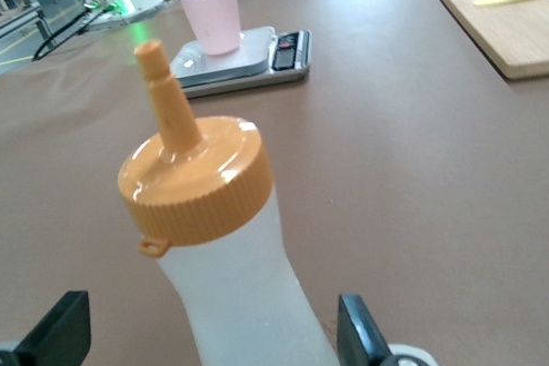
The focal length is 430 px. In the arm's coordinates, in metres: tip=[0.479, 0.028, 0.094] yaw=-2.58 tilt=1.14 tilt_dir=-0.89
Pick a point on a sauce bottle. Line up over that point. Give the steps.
Sauce bottle: at (238, 306)
Going straight down, the gripper lands at: (217, 303)
Gap right in the image ≈ 0.009 m
Gap up in the image ≈ -0.006 m
Image right, in the arm's axes = (cos(yaw), sin(yaw)) = (cos(-2.58), sin(-2.58)) = (-0.846, -0.533)
Image up, in the arm's axes = (-sin(yaw), cos(yaw)) = (0.533, -0.846)
Move = gap right · image right + gap up · image up = 0.009 · (-0.846, -0.533) + (-0.006) · (0.533, -0.846) = (-0.011, 0.000) m
Goal = tip + move = (0.479, 0.028) + (-0.011, 0.000) = (0.468, 0.028) m
Distance to move = √((-0.011)² + 0.000²) = 0.011 m
Lined up before the move (within 0.02 m)? 0.011 < 0.02, so yes
